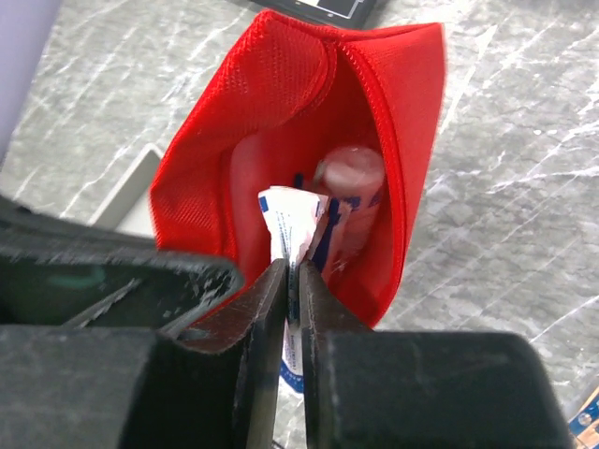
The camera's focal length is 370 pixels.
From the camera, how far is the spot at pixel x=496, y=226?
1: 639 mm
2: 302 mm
2
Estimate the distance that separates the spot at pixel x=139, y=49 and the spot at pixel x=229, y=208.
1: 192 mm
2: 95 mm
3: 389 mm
3
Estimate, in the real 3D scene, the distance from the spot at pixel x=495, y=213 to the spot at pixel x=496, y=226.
11 mm
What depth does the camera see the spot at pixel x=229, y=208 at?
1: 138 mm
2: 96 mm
1
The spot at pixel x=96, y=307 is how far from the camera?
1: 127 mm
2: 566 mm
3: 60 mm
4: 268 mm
1
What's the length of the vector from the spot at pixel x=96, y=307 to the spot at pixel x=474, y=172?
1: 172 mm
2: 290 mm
2
